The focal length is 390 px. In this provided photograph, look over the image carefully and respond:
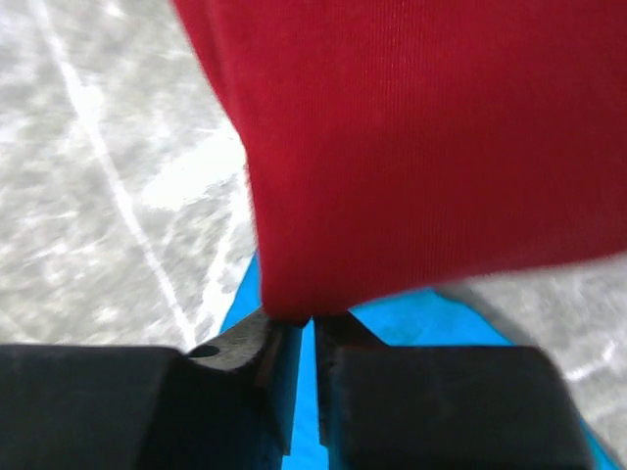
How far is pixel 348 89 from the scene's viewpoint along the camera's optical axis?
12.9 cm

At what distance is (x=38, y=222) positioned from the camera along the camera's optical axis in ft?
0.714

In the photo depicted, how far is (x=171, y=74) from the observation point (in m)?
0.169

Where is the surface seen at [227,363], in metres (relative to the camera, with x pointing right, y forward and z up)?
(-0.016, 0.067, -0.023)

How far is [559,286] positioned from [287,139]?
13.9cm

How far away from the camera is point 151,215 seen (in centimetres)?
20.1

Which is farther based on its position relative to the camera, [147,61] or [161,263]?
[161,263]

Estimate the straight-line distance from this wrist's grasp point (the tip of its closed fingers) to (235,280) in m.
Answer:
0.071

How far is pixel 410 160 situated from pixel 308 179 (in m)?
0.035

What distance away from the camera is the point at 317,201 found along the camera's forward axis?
132 mm

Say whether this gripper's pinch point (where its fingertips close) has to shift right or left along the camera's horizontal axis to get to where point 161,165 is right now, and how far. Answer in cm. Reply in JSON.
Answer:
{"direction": "left", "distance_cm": 7.3}

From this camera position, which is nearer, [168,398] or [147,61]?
[168,398]

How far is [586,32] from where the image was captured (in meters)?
0.117

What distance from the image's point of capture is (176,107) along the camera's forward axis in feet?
0.574

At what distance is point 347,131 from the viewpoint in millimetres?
130

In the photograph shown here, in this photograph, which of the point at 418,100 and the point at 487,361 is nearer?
the point at 487,361

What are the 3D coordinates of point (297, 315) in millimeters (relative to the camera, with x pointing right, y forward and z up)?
(-8, 126, -27)

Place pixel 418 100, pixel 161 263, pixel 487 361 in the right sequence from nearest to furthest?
pixel 487 361 < pixel 418 100 < pixel 161 263

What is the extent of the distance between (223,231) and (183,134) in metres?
0.051

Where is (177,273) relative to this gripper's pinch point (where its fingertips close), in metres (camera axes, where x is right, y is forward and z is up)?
(-0.074, 0.064, -0.004)

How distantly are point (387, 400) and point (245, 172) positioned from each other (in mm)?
160

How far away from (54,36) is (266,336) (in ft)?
0.581

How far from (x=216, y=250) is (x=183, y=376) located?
0.541 feet

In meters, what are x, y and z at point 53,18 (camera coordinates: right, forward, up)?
(-0.119, 0.169, 0.096)

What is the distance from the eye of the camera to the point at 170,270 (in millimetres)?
213

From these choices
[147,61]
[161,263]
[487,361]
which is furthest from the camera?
[161,263]

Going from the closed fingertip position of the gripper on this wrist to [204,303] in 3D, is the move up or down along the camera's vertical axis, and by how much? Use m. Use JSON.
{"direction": "down", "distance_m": 0.021}
